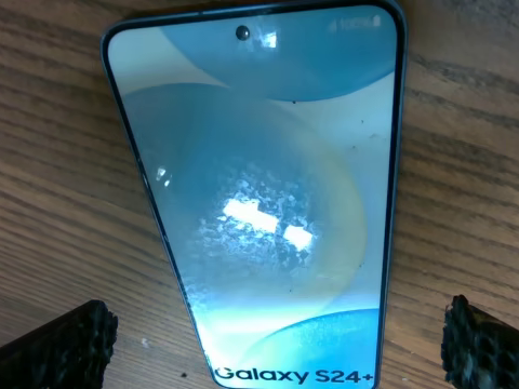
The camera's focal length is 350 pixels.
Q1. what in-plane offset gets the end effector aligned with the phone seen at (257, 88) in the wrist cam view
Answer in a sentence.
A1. Relative to where the gripper currently aims, the phone lies 0.2 inches to the left and 2.2 inches up.

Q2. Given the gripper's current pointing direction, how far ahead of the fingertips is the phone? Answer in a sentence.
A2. Ignoring sideways offset, the phone is ahead of the fingertips along the approach axis by 0.9 inches.

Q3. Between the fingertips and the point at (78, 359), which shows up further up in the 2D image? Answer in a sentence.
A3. In the 2D image, the fingertips appear further up.

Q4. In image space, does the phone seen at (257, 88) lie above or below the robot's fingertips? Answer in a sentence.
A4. The phone seen at (257, 88) appears above the robot's fingertips in the picture.

